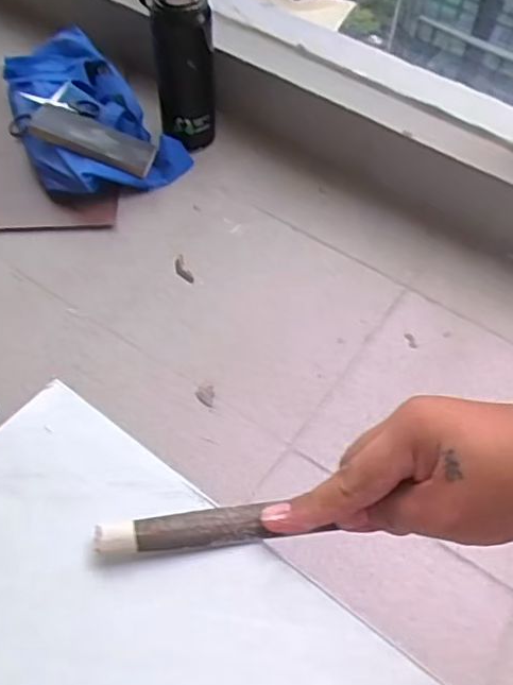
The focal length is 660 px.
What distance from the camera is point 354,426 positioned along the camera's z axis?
0.806 m

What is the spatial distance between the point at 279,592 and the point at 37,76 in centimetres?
101.7

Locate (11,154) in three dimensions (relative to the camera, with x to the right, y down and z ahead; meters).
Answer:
(-0.395, -0.303, 1.069)

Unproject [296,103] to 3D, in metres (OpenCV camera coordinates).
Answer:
(0.063, -0.371, 1.015)

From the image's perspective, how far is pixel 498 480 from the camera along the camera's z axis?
0.296 m

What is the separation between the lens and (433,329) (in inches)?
35.48

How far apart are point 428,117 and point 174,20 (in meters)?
0.388

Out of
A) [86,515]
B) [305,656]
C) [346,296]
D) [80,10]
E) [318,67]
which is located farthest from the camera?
[80,10]

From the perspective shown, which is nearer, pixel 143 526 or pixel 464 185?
pixel 143 526

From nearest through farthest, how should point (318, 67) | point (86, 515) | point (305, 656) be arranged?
point (305, 656)
point (86, 515)
point (318, 67)

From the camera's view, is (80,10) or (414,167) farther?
(80,10)

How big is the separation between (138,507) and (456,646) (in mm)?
486

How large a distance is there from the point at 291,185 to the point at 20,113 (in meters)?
0.437

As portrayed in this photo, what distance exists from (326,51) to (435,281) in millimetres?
414

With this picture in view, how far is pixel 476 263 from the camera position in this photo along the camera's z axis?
37.60 inches

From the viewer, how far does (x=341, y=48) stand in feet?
3.396

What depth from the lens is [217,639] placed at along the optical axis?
0.314 metres

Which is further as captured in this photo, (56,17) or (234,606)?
(56,17)

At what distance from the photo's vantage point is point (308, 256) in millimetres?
972

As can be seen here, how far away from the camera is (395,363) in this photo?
33.75 inches

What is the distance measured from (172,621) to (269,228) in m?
0.750

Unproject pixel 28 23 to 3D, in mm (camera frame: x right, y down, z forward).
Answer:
(-454, -634, 1316)

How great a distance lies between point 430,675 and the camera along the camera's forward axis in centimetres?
30.6
